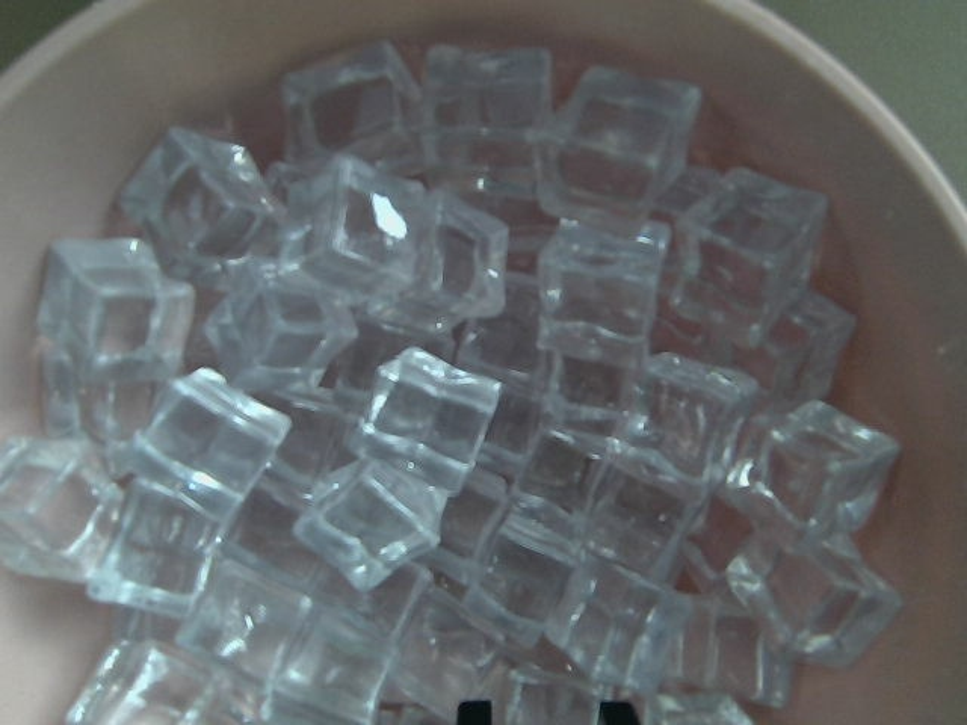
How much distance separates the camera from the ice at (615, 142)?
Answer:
roughly 127 millimeters
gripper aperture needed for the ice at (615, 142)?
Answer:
roughly 26 millimeters
